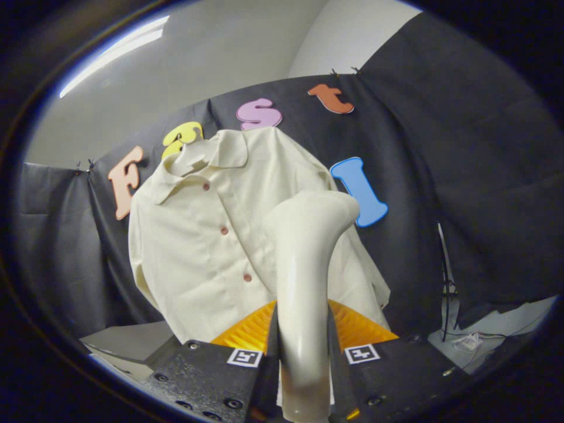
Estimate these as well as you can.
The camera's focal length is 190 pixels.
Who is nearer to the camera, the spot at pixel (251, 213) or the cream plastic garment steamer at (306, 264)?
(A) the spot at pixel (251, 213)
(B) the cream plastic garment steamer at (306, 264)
B
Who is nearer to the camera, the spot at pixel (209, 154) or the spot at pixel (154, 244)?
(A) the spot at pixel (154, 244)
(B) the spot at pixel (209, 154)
A
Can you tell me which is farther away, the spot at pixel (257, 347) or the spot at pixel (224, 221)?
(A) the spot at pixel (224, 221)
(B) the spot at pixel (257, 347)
A
